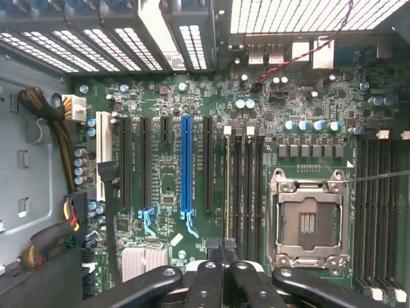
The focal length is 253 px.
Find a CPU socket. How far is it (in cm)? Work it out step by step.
Location: (311, 220)
Edges: (308, 179), (308, 267)
Apparent size = 267 - 179 = 88 px
Physical size ~ 8.4 cm
Depth = focal length * physical size / apparent size = 253 * 8.4 / 88 = 24.2 cm
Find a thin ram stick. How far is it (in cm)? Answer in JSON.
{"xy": [227, 187], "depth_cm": 24.2}
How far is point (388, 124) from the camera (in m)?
0.23
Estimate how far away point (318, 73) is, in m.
0.22
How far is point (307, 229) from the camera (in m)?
0.24
